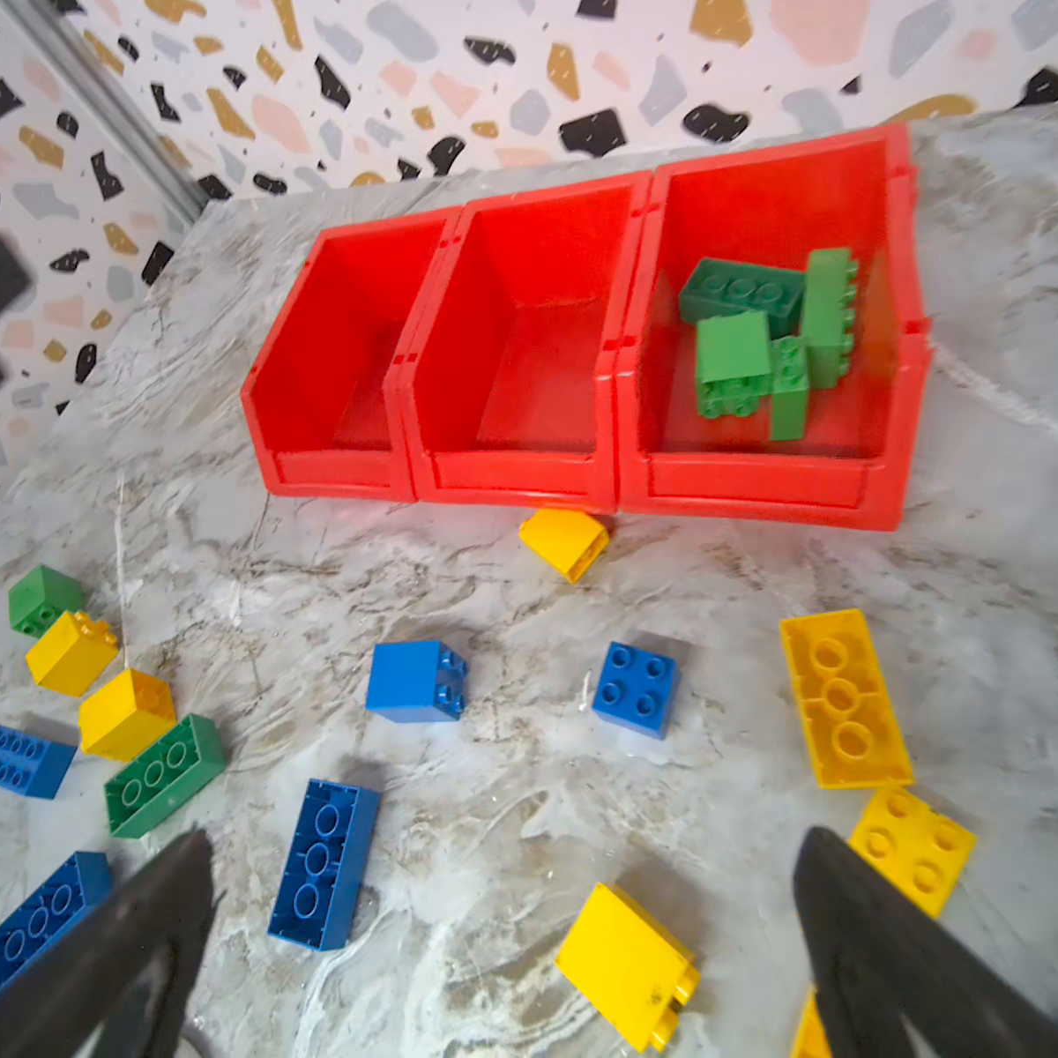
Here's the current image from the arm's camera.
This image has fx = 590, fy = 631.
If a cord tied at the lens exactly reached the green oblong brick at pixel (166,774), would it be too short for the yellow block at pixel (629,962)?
no

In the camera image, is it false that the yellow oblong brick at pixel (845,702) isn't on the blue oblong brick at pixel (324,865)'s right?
yes

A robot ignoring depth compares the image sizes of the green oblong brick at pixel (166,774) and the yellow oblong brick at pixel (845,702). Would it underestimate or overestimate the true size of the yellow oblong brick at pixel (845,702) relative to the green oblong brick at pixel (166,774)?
overestimate

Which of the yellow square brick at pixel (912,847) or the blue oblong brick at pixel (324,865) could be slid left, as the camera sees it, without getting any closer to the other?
the blue oblong brick

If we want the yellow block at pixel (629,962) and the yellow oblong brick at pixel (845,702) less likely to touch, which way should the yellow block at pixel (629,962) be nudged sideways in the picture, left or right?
left

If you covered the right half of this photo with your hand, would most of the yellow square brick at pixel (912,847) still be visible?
no

